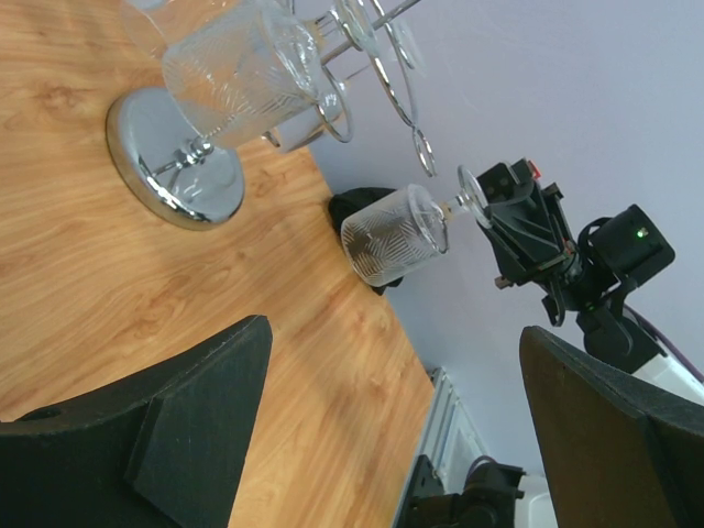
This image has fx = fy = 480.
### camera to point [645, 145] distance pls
0.634 meters

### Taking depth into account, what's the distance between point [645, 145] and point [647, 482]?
0.705 meters

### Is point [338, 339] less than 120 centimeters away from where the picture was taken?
yes

